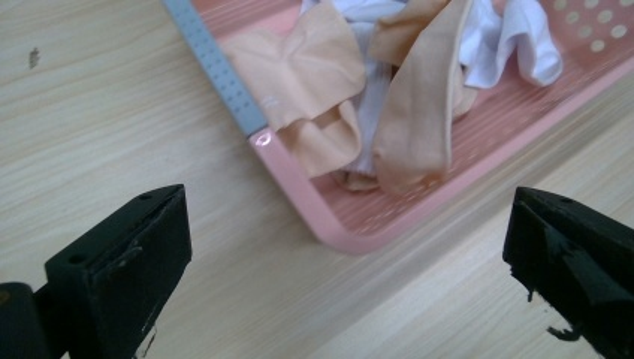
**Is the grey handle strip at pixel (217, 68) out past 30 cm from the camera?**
no

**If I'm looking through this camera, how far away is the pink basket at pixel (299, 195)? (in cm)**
13 cm, roughly.

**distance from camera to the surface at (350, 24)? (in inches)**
Maybe 8 in.

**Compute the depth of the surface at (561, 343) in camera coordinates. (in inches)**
Around 8 in.

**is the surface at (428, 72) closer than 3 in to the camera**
no

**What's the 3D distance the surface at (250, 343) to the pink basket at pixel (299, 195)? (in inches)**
About 4 in.

